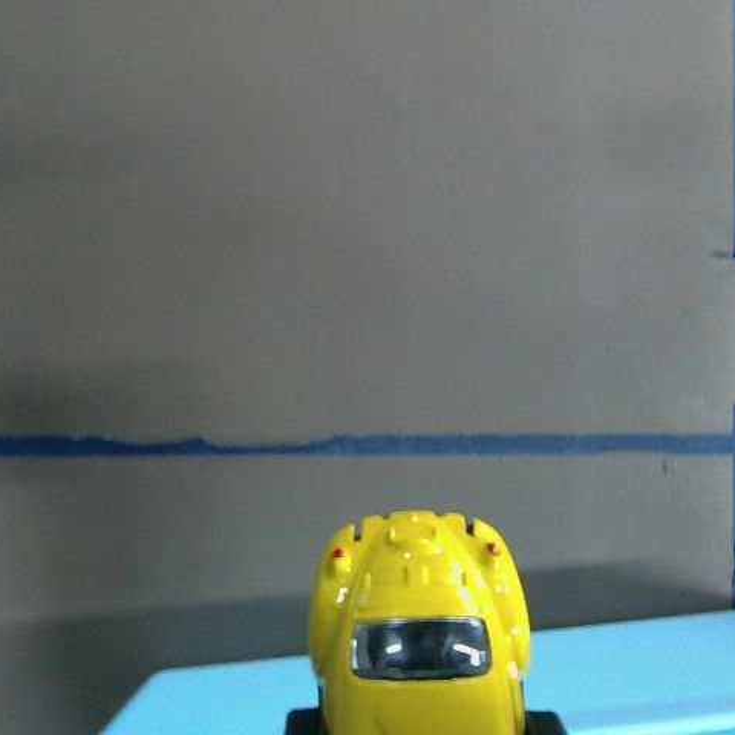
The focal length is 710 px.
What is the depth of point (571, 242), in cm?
32.7
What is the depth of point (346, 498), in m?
0.328
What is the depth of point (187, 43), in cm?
32.1
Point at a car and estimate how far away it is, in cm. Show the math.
Position in the image: (438, 581)
Opposite edges: (310, 622), (529, 622)
Apparent size = 529 − 310 = 219 px
Real size ≈ 4.6 cm
Distance = focal length × real size / apparent size = 710 × 4.6 / 219 = 14.9 cm
